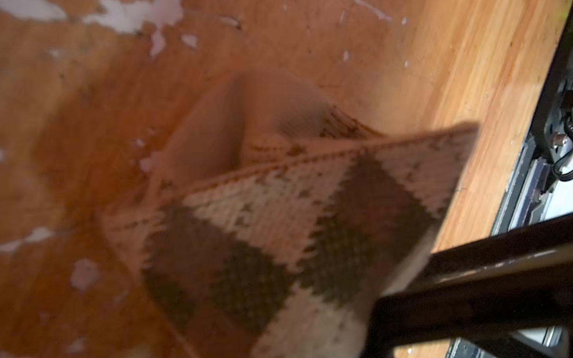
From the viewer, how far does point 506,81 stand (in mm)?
177

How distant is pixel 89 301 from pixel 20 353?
0.014 meters

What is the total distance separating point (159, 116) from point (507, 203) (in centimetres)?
26.0

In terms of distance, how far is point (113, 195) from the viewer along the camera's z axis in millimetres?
68

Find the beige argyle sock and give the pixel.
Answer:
[265,221]

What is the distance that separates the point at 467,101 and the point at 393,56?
2.70 inches

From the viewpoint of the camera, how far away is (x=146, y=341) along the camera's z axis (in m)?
0.076

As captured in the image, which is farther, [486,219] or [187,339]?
[486,219]

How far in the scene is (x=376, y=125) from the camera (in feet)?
0.374

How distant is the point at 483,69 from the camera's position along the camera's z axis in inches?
6.19

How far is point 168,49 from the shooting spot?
0.069m

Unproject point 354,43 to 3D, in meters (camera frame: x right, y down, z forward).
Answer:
(0.024, -0.043, 0.101)

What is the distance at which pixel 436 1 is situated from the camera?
12.3cm

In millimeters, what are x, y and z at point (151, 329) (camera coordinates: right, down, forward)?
(-35, 37, 77)

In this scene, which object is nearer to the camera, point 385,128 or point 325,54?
point 325,54

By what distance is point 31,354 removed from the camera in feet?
0.208

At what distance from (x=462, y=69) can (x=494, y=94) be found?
1.78 inches

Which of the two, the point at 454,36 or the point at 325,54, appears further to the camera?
the point at 454,36
